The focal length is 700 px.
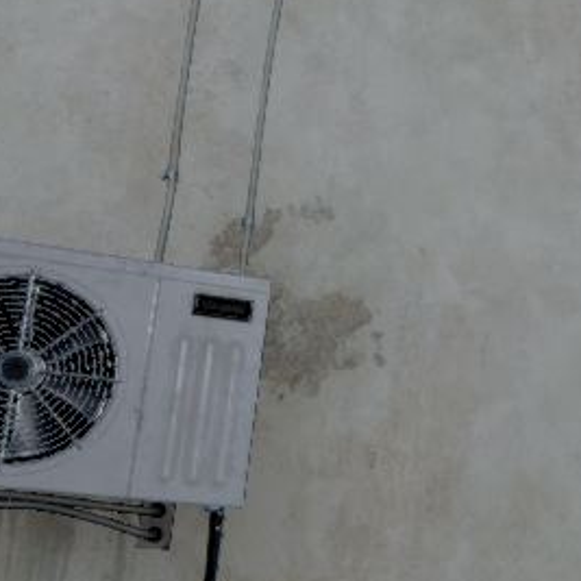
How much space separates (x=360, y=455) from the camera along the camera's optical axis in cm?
201

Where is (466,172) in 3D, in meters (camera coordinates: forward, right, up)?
(2.24, 0.57, 0.37)

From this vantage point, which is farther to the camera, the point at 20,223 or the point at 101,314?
the point at 20,223

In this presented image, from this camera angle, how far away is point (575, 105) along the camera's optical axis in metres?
2.32

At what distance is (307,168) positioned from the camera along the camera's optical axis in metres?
2.22

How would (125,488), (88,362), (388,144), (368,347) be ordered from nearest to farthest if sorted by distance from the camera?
1. (125,488)
2. (88,362)
3. (368,347)
4. (388,144)

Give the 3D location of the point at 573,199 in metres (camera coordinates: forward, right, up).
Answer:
(2.24, 0.94, 0.30)

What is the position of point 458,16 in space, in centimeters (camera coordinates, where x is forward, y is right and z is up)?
(237, 57, 88)

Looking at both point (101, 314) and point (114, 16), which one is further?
point (114, 16)

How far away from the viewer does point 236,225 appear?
2160 mm

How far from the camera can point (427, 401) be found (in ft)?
6.74

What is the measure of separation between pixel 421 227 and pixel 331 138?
39 cm

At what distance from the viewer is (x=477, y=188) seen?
7.32 feet

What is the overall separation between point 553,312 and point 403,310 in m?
0.49

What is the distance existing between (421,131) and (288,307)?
0.71m

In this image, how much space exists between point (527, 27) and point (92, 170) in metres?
1.47

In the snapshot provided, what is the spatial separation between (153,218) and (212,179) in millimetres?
207

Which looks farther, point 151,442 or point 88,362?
point 88,362

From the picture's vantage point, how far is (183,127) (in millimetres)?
2226

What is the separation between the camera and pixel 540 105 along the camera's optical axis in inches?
90.9

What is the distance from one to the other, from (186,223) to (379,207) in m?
0.58

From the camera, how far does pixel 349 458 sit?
201cm

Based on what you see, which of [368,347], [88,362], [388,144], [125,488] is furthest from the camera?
[388,144]
